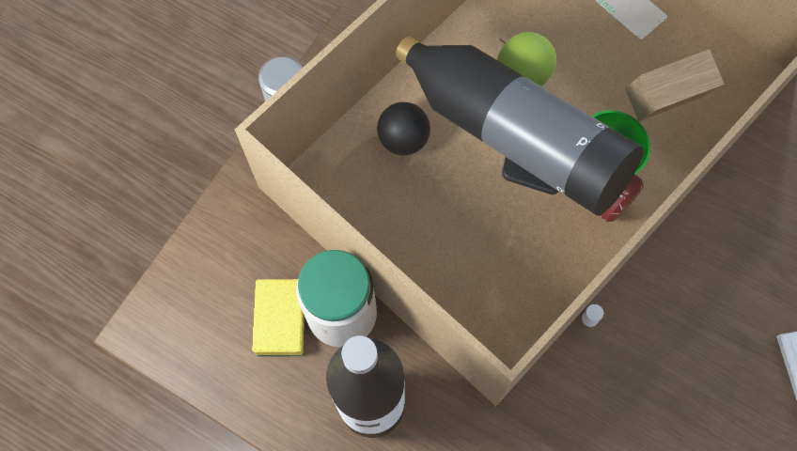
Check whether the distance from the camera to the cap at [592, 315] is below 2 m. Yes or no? Yes.
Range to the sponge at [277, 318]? 1.059 m.
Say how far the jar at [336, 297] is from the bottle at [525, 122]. 0.277 m.
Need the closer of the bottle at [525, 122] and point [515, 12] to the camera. The bottle at [525, 122].
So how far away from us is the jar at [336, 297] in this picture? 0.959 m.
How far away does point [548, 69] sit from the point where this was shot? 1.065 m.
